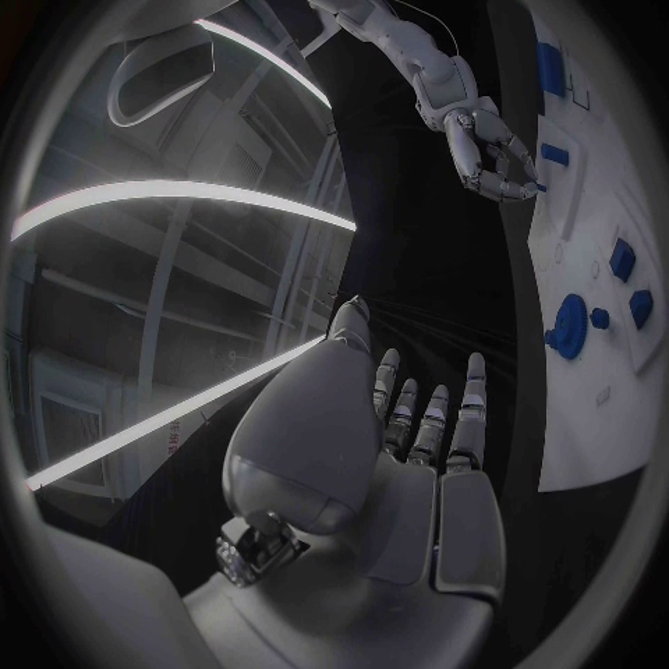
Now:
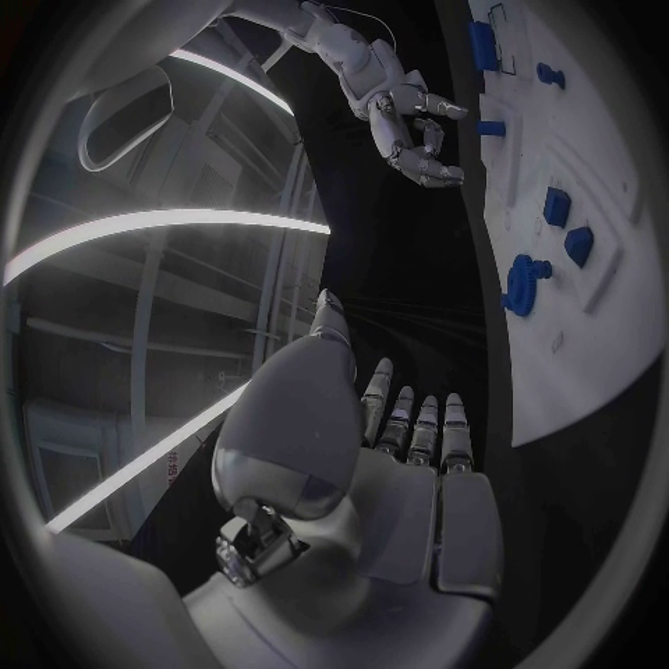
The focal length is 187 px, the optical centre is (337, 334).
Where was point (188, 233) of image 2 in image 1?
[213, 209]
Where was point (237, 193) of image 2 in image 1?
[265, 176]
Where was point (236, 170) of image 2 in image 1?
[266, 153]
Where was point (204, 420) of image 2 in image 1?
[210, 396]
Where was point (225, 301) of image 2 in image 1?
[243, 282]
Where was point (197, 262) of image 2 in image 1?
[219, 239]
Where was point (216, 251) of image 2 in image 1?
[239, 231]
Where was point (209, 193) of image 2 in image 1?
[237, 172]
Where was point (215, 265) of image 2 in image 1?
[237, 244]
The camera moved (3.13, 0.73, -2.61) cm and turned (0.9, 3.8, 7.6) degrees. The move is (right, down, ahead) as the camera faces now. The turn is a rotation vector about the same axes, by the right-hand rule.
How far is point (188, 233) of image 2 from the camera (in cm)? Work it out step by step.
Match in image 1: (213, 209)
Lens distortion: too large to triangulate
Estimated depth: about 165.7 cm
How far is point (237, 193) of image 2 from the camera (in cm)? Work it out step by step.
Match in image 1: (265, 176)
Lens distortion: too large to triangulate
Estimated depth: about 213.6 cm
